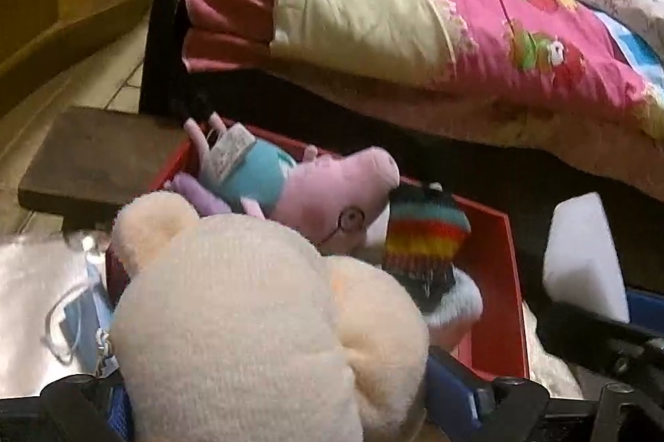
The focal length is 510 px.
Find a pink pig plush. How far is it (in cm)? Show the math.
Pixel: (327, 199)
Endpoints: (200, 170), (386, 208)
Span in pixels = √((386 − 200)² + (208 − 170)²) = 190 px
Physical span ≈ 14.2 cm
Depth = focal length × physical span / span in pixels = 510 × 14.2 / 190 = 38.1 cm
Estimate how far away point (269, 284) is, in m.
0.106
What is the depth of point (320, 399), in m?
0.098
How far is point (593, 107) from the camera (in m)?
0.495
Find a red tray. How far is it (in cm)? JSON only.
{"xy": [495, 350], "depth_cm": 35.2}
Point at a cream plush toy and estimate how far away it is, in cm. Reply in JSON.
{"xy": [271, 362], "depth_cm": 9.7}
